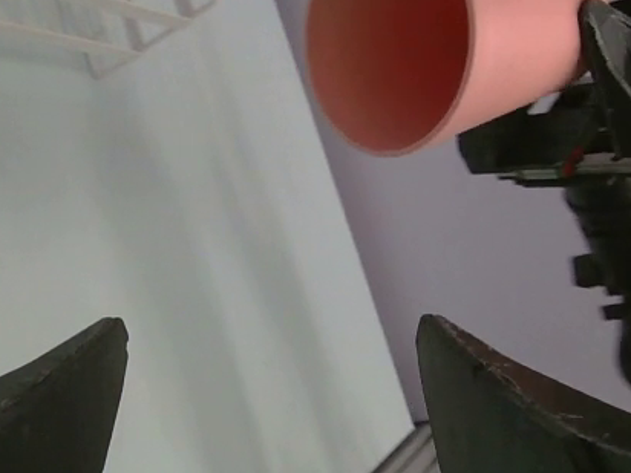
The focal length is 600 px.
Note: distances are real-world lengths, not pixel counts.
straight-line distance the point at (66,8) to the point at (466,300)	58.0 centimeters.
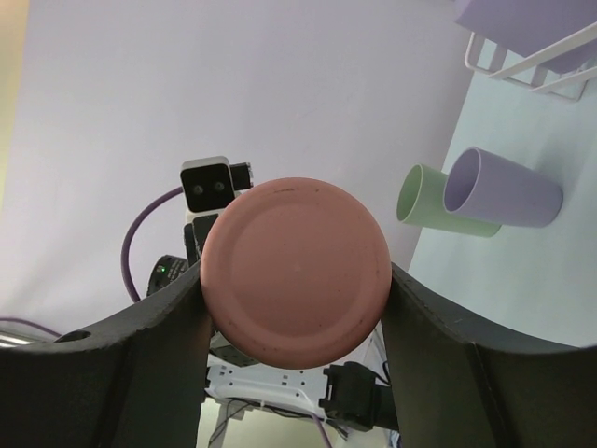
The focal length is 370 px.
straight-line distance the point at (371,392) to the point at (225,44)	72.7 centimeters.
